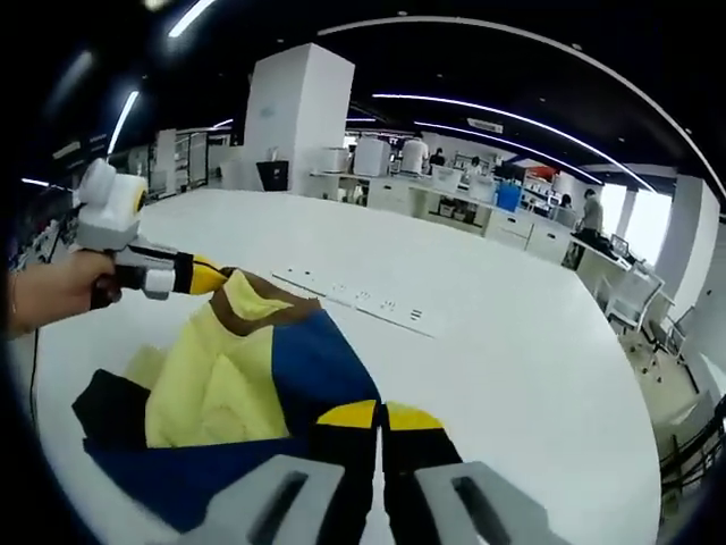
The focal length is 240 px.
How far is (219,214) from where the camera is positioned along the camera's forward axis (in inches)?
28.28

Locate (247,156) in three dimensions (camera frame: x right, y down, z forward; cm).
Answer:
(-167.0, -175.4, 243.3)

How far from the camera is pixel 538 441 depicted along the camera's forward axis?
0.568 ft

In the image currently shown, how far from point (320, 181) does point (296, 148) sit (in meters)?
0.597

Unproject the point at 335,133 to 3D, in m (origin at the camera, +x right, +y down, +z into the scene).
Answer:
(-0.541, -2.089, 2.653)

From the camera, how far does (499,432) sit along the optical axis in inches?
7.43

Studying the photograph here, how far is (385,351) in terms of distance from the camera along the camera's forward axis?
0.913ft

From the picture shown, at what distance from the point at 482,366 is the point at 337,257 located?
346 mm

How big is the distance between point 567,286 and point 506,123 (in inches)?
227.43

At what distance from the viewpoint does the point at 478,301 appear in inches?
15.88

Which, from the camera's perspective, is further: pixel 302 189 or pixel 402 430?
pixel 302 189

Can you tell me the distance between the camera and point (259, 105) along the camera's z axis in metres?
2.050

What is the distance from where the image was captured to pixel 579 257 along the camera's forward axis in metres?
2.637

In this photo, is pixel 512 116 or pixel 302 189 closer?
pixel 302 189

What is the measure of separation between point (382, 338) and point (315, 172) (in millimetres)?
2669

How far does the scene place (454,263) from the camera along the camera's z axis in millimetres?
536
